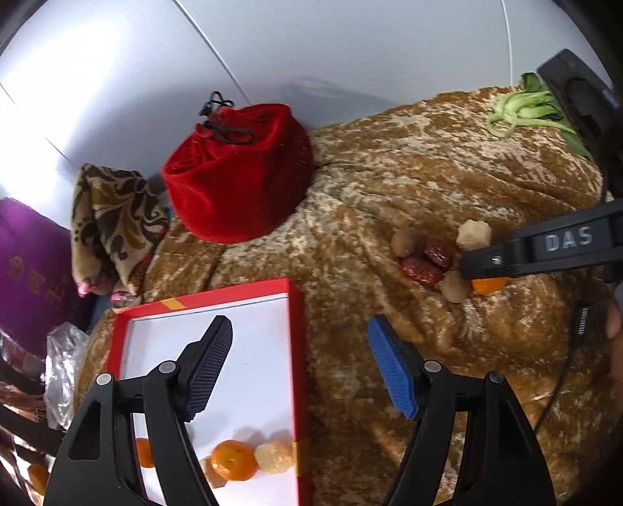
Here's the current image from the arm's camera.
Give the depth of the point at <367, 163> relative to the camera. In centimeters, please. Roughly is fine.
22
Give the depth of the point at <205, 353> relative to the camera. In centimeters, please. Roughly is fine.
8
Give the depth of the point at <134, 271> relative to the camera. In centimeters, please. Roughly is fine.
26
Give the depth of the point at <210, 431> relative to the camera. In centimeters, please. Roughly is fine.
15
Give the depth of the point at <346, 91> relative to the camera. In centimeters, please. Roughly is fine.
25
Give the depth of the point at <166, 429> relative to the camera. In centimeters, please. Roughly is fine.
4
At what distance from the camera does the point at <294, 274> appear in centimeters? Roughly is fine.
20
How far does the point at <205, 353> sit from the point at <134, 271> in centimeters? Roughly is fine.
25
